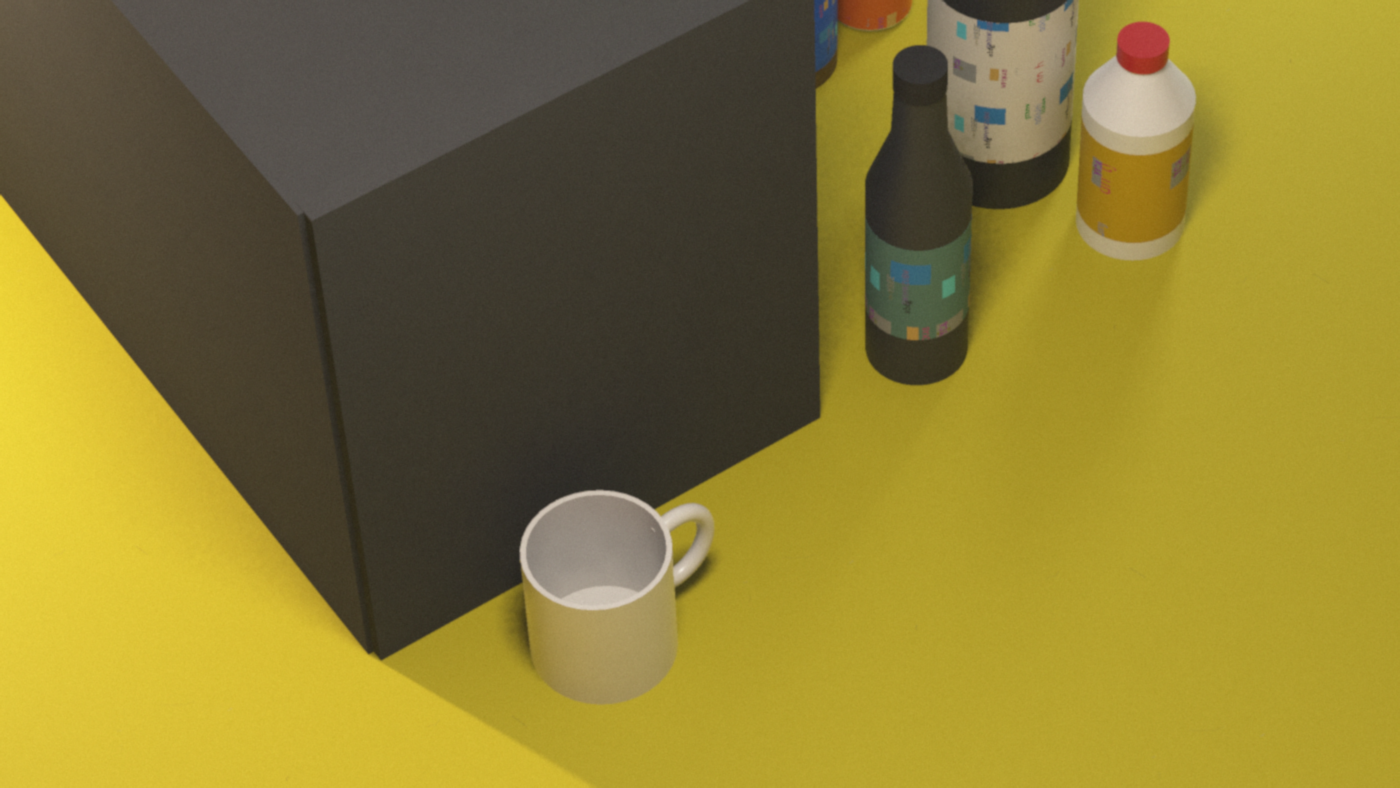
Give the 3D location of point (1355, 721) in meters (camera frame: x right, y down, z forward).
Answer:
(0.352, 0.176, 2.114)

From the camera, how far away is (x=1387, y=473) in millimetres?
2225

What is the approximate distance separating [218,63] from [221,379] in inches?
9.83

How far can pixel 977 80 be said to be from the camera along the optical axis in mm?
2288

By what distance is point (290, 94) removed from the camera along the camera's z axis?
1951mm

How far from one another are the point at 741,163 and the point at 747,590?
0.259m

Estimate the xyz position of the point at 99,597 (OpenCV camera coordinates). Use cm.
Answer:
(-33.5, 11.4, 219.7)

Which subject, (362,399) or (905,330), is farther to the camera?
(905,330)

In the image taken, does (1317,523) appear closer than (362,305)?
No

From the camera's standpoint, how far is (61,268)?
2.356 meters

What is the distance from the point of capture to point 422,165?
1.915 meters

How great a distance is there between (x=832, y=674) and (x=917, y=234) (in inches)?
9.79

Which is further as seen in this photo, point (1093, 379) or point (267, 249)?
point (1093, 379)

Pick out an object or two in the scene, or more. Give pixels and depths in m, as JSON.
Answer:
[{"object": "bottle", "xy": [918, 232], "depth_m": 2.180}]

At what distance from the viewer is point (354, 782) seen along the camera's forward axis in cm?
210.9

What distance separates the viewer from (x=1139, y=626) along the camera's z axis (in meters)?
2.160

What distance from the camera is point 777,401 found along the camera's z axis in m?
2.228

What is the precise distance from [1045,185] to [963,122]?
77 mm
